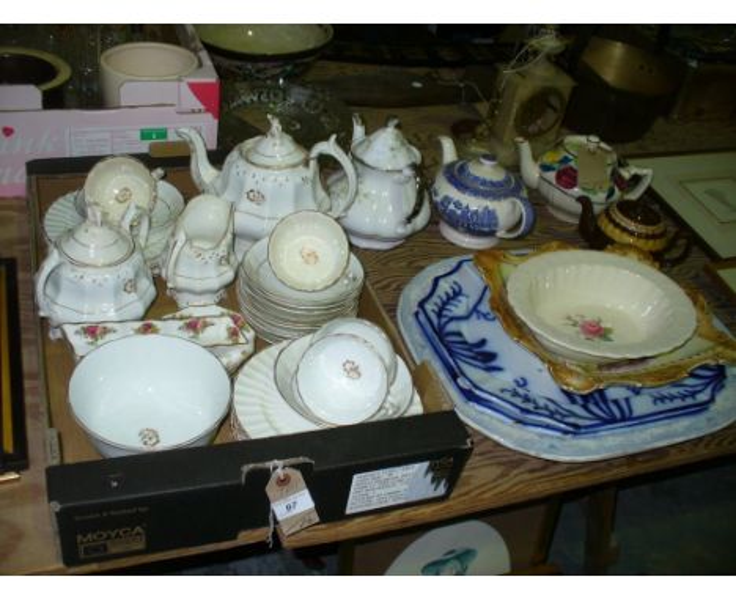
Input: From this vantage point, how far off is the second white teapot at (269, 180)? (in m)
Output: About 1.35 meters.
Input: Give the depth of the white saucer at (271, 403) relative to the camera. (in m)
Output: About 1.21 meters from the camera.
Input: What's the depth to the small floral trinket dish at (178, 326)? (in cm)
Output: Roughly 125 centimeters from the viewpoint.
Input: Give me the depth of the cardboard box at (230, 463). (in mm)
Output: Around 1069 millimeters.
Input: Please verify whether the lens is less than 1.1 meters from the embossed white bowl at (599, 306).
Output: No
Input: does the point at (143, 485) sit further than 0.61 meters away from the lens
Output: Yes
